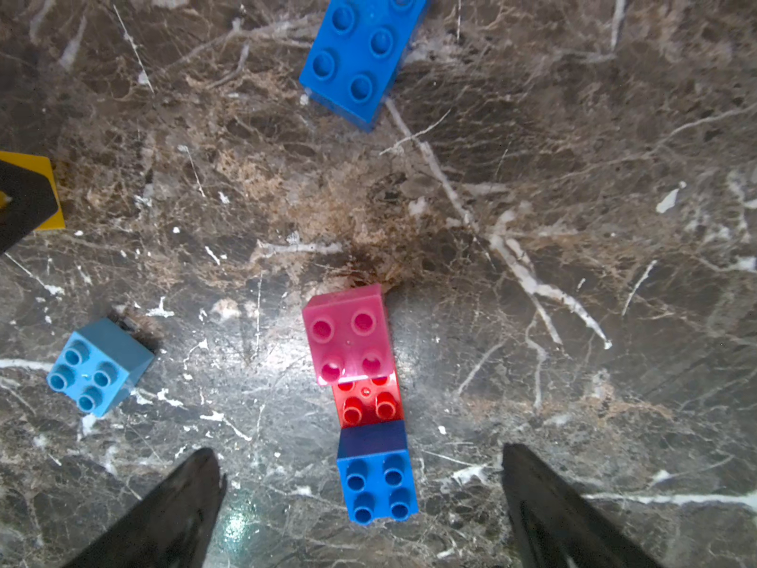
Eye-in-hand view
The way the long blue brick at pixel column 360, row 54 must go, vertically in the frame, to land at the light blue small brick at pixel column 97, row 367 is down.
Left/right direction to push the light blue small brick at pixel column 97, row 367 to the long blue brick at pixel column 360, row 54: right.
